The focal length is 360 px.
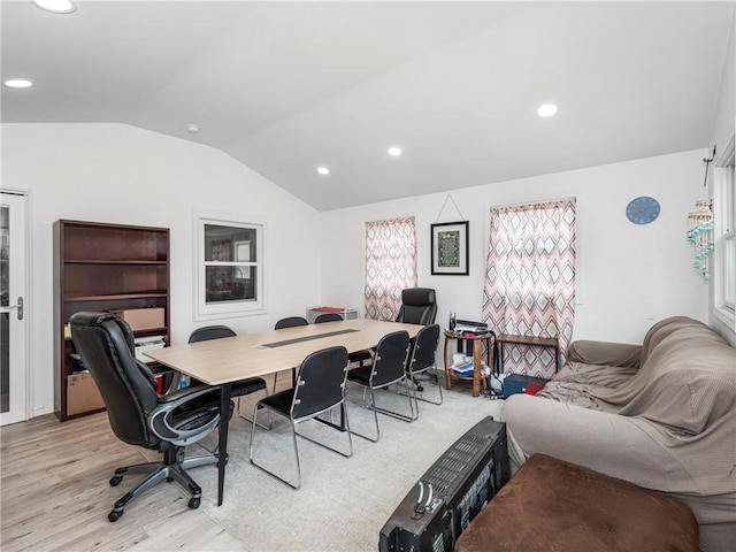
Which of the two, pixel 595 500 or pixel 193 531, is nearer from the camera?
pixel 595 500

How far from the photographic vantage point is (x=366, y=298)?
5469 mm

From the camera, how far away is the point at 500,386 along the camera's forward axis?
3799mm

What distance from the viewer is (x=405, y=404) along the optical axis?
12.0ft

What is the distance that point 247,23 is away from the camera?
7.41 feet

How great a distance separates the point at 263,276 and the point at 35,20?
358 cm

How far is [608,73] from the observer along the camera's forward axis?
2469mm

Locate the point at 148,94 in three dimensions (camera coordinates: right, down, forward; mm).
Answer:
(-1874, -1549, 3096)

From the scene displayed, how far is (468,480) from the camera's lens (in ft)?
4.40

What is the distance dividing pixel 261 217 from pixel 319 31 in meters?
3.14

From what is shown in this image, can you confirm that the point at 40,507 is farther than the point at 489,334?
No

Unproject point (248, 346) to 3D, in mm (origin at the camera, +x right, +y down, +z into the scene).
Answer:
(-957, 569, 2910)

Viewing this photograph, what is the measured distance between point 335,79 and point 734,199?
2.93 meters

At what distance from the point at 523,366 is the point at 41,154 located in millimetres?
5250

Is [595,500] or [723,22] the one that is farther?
[723,22]

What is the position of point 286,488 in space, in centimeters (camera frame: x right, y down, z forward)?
(-50, 131, 224)

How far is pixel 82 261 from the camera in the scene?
11.0 feet

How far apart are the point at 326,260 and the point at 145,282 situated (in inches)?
105

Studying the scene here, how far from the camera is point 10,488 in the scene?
2250 mm

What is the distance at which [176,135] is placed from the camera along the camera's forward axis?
4.14 meters

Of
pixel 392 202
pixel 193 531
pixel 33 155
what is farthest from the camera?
pixel 392 202

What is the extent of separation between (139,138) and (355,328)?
10.2ft

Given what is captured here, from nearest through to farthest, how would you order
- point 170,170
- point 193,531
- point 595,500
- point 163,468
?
point 595,500 → point 193,531 → point 163,468 → point 170,170
